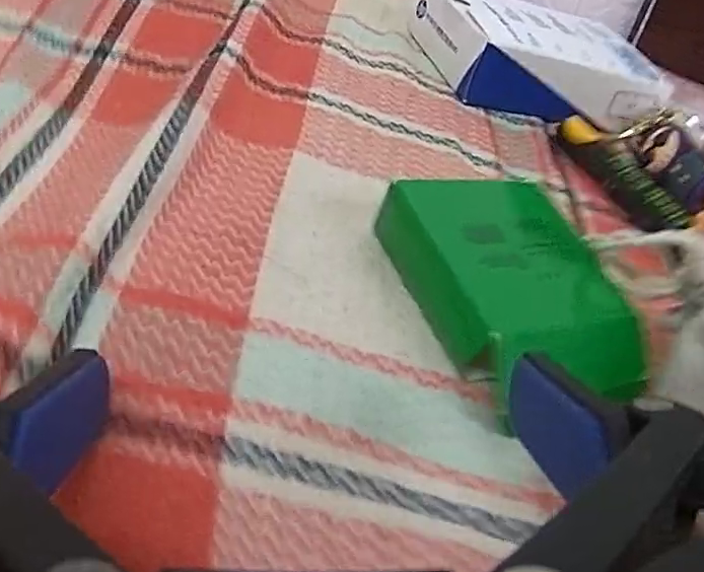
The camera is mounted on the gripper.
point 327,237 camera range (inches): 9
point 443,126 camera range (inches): 11
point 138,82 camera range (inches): 10
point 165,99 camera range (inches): 10
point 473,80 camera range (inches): 12
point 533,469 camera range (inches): 7
